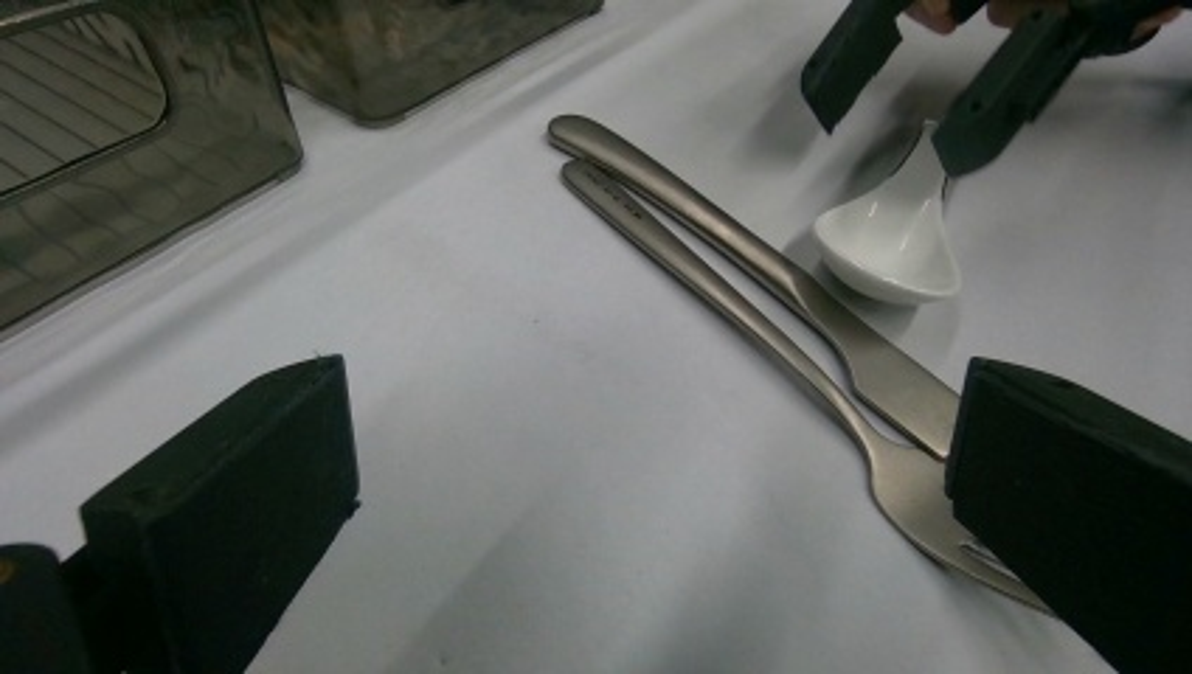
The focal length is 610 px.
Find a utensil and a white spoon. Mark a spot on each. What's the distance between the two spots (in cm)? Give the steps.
Utensil: at (903, 470), depth ~ 14.0 cm
White spoon: at (878, 234), depth ~ 18.5 cm
Difference in the image plane ~ 6.4 cm
Depth difference = 18.5 - 14.0 = 4.5 cm
Total distance = sqrt(difference in the image plane**2 + depth difference**2) = sqrt(6.4**2 + 4.5**2) = 7.8 cm
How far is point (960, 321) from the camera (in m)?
0.18
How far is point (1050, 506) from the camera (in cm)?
6.5
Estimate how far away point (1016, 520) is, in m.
0.07
